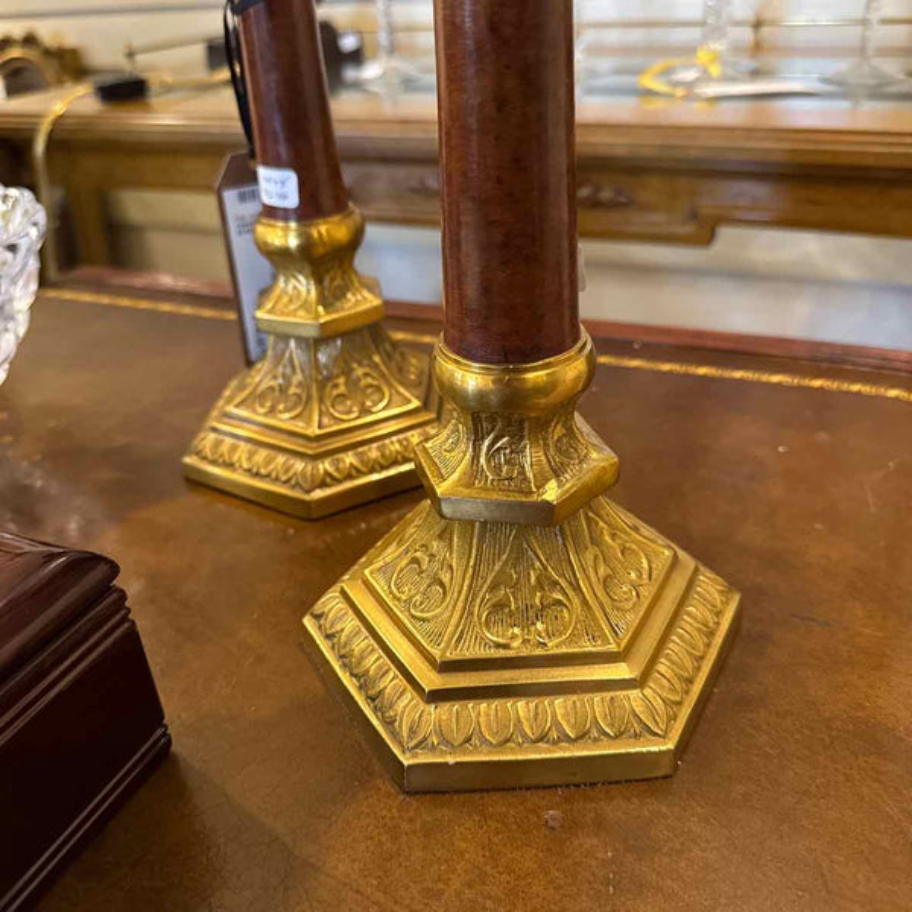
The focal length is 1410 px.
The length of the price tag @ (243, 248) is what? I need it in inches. Best guess, 3.5 in.
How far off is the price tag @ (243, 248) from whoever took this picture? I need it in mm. 599 mm or so.
